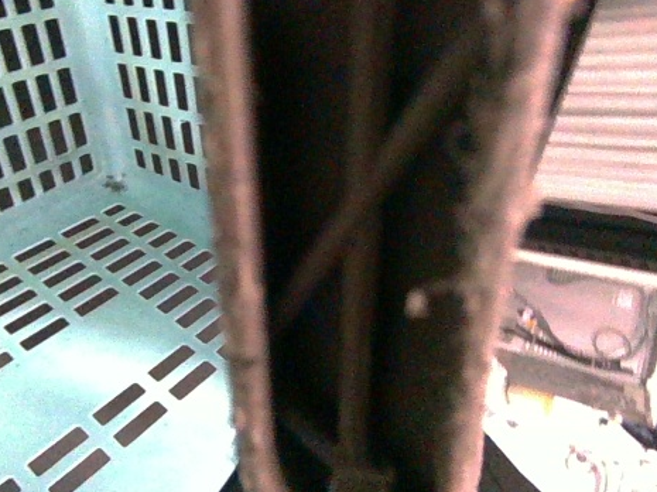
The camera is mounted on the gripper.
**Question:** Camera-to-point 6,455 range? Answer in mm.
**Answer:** Around 218 millimeters.

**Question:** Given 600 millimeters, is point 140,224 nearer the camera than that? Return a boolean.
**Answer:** true

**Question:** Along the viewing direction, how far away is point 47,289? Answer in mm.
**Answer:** About 285 millimeters from the camera.

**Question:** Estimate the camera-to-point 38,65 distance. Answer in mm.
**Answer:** It's roughly 290 millimeters from the lens.

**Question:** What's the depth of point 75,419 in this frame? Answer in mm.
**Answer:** It's about 232 millimeters away.

